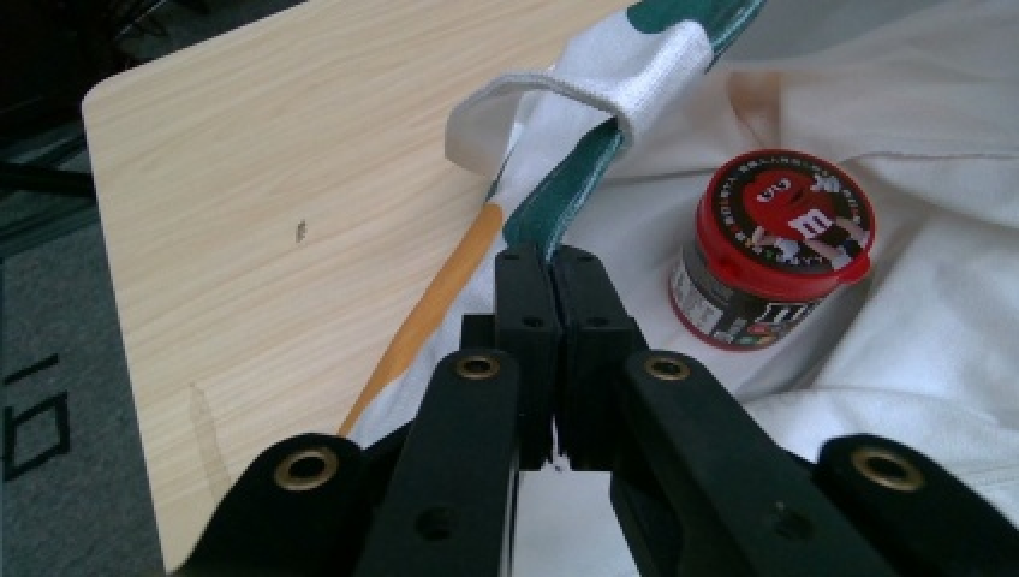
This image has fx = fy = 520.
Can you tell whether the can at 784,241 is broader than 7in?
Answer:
No
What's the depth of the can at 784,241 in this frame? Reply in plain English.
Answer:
The can at 784,241 sits about 7.9in away.
